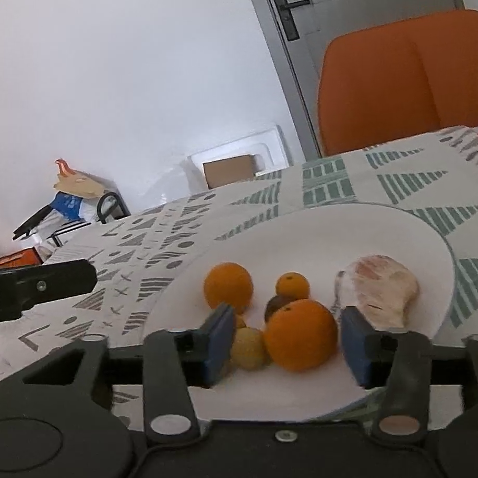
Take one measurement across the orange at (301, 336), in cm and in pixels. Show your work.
Physical span ≈ 4.0 cm
Endpoints: (287, 305), (315, 367)
Span in the image = sqrt((315 - 287)^2 + (367 - 305)^2) = 68 px
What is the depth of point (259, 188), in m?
0.520
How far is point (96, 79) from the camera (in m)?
1.681
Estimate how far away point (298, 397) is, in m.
0.201
